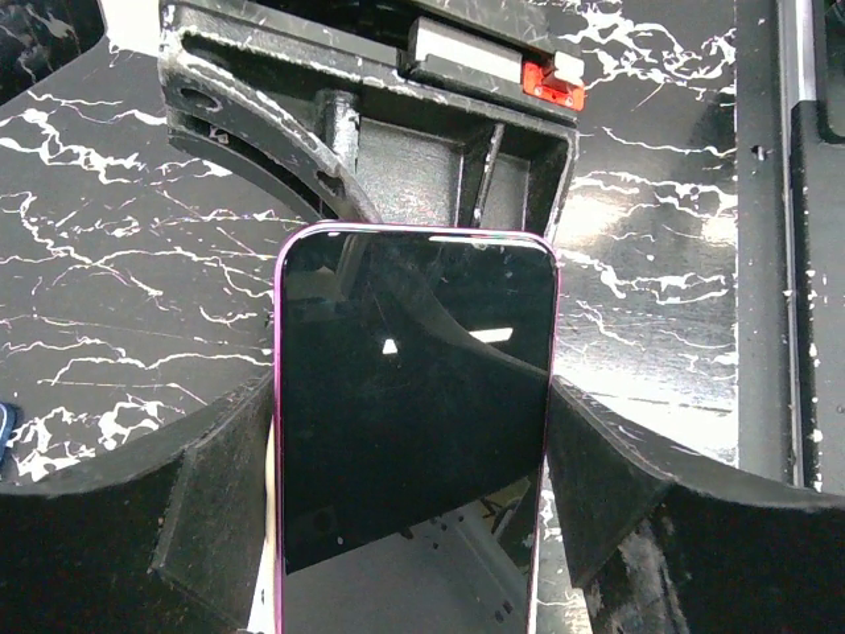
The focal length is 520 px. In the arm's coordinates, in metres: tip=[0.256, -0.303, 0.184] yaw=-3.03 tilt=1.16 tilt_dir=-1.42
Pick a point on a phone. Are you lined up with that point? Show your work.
Phone: pixel (415, 330)
Where the gripper would land if it went straight down: (417, 388)
Offset right in the image ≈ 0.002 m
Offset up in the image ≈ 0.009 m
Image right, in the arm's axes = (cos(yaw), sin(yaw)) = (cos(-3.03), sin(-3.03)) = (-0.994, -0.111)
Image up, in the arm's axes = (-sin(yaw), cos(yaw)) = (0.111, -0.994)
Move = offset right · image right + offset up · image up = 0.002 · (-0.994, -0.111) + 0.009 · (0.111, -0.994) = (-0.001, -0.009) m
Goal = tip + move = (0.256, -0.303) + (-0.001, -0.009) = (0.255, -0.312) m
Length of the move = √((-0.001)² + (-0.009)²) = 0.009 m
Lined up (within 0.02 m)? 0.009 < 0.02, so yes
